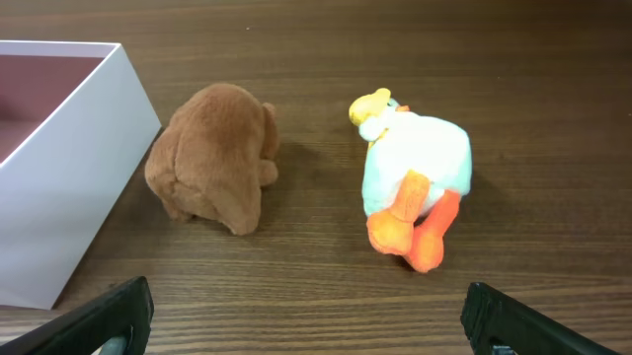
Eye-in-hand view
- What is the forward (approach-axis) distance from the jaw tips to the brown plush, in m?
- Approximately 0.119m.
